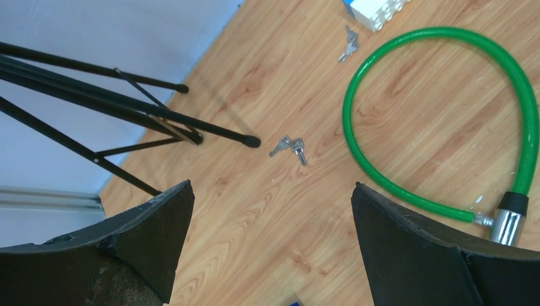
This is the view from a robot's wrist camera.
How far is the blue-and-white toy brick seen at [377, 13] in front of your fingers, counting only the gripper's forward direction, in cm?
27.4 cm
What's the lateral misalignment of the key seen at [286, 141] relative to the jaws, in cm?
Right 1.7 cm
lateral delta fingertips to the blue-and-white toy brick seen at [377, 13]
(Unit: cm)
Right 12.9 cm
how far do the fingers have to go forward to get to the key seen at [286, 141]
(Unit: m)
0.187 m
